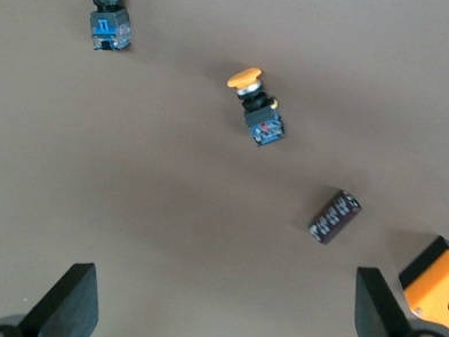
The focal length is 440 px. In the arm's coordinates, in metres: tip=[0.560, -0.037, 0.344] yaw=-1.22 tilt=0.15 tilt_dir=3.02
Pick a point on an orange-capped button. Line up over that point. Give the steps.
Orange-capped button: pixel (257, 107)
Where the gripper would land: (267, 97)
Error right in the picture: about -0.011 m
Error up in the picture: about -0.010 m
Picture right, in the arm's axes = (cos(yaw), sin(yaw)) = (cos(-1.22), sin(-1.22)) = (0.344, -0.939)
Picture up, in the arm's axes = (-sin(yaw), cos(yaw)) = (0.939, 0.344)
Move = error right * picture right + error up * picture up = -0.011 * (0.344, -0.939) + (-0.010) * (0.939, 0.344) = (-0.013, 0.007) m
New position = tip + move = (0.560, -0.037) + (-0.013, 0.007) = (0.547, -0.030) m
Length of the move = sqrt((-0.013)^2 + 0.007^2) = 0.015 m
Lined up already (within 0.02 m)? 0.015 < 0.02, so yes
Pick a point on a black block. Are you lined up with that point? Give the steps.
Black block: pixel (334, 217)
Where the gripper would land: (267, 97)
Error right in the picture: about 0.077 m
Error up in the picture: about -0.140 m
Picture right, in the arm's axes = (cos(yaw), sin(yaw)) = (cos(-1.22), sin(-1.22)) = (0.344, -0.939)
Picture up, in the arm's axes = (-sin(yaw), cos(yaw)) = (0.939, 0.344)
Move = error right * picture right + error up * picture up = 0.077 * (0.344, -0.939) + (-0.140) * (0.939, 0.344) = (-0.105, -0.120) m
New position = tip + move = (0.560, -0.037) + (-0.105, -0.120) = (0.455, -0.157) m
Length of the move = sqrt((-0.105)^2 + (-0.120)^2) = 0.159 m
Lined up (within 0.02 m)? 0.159 >= 0.02, so no
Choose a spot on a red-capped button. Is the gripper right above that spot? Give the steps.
Red-capped button: pixel (106, 13)
Where the gripper would land: (267, 97)
Error right in the picture: about -0.163 m
Error up in the picture: about 0.092 m
Picture right, in the arm's axes = (cos(yaw), sin(yaw)) = (cos(-1.22), sin(-1.22)) = (0.344, -0.939)
Picture up, in the arm's axes = (-sin(yaw), cos(yaw)) = (0.939, 0.344)
Move = error right * picture right + error up * picture up = -0.163 * (0.344, -0.939) + 0.092 * (0.939, 0.344) = (0.030, 0.185) m
New position = tip + move = (0.560, -0.037) + (0.030, 0.185) = (0.590, 0.148) m
Length of the move = sqrt(0.030^2 + 0.185^2) = 0.187 m
Lined up (within 0.02 m)? 0.187 >= 0.02, so no
